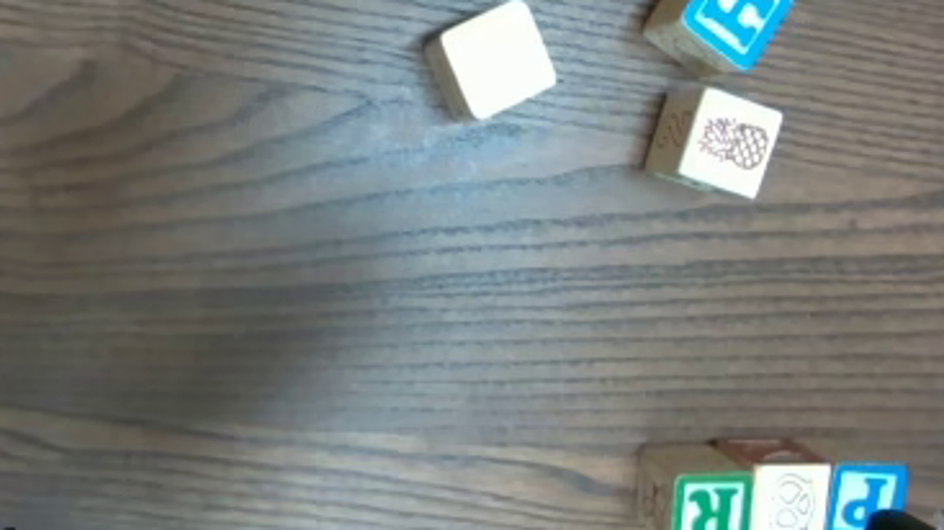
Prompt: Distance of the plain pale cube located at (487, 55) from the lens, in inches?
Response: approx. 10.4 inches

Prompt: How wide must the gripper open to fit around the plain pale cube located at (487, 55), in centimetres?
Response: approx. 3.3 centimetres

